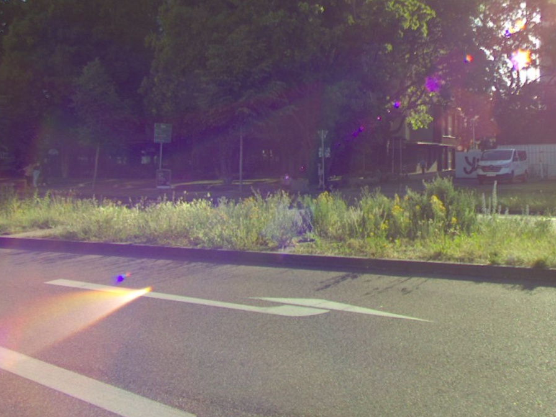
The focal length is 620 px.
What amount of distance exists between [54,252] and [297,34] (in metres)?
24.9

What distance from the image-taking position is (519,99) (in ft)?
167

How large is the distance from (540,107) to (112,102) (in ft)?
117

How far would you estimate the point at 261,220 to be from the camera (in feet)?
36.2

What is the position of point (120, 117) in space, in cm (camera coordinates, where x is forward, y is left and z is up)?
(3479, 870, 500)

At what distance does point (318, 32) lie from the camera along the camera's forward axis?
29.4 metres

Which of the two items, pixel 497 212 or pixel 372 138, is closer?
pixel 497 212

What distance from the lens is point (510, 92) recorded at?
51510 mm

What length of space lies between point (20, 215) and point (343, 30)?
749 inches

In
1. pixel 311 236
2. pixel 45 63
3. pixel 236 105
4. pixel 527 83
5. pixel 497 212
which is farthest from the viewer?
pixel 527 83

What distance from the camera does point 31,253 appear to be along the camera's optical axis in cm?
1045

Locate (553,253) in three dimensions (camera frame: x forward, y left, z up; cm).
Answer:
(756, -341, -54)

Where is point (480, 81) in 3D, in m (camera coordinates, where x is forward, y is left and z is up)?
(46.85, -15.83, 9.65)

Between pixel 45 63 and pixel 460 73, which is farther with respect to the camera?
pixel 460 73

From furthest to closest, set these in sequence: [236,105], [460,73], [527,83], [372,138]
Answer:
[527,83] → [460,73] → [372,138] → [236,105]

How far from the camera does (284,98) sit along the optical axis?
113 ft

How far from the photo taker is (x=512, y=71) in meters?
56.4

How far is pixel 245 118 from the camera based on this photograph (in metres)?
27.9

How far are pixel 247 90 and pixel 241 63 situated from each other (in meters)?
1.45

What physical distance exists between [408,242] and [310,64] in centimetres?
2289

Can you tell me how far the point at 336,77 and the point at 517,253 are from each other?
105 feet

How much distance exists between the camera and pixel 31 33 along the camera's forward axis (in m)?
41.0

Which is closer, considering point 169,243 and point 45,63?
point 169,243
